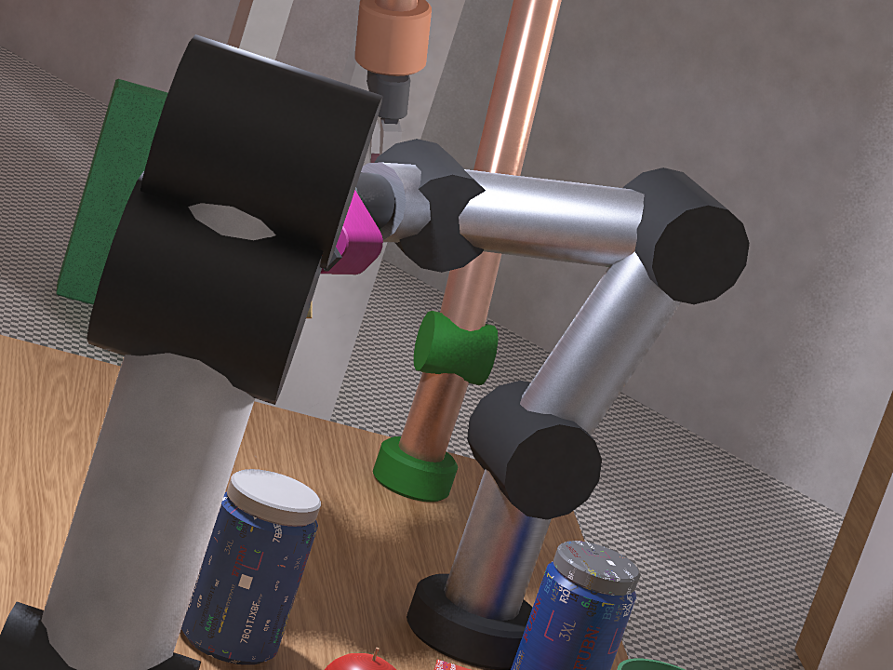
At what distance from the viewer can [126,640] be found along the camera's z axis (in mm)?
1753

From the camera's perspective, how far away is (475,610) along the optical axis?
7.939ft

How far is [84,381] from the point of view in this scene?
2758 mm

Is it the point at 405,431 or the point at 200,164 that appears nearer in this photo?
the point at 200,164

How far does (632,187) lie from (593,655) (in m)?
0.37

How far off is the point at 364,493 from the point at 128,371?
0.97 meters

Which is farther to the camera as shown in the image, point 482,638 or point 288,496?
point 482,638

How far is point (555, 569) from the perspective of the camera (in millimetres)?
2347

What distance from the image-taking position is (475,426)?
2.42 m

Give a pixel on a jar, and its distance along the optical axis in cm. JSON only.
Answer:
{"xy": [579, 610], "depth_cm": 232.6}

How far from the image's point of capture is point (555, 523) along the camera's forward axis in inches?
110.00

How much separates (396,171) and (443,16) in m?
2.16

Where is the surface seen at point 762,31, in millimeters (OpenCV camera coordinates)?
(571, -549, 5392)

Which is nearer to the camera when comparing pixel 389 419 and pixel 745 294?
pixel 389 419

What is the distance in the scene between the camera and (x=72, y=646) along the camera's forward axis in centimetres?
175.4

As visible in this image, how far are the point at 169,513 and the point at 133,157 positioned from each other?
3342 mm

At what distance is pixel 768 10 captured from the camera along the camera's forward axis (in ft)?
17.66

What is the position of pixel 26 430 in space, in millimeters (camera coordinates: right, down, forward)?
(-365, 83, 2594)
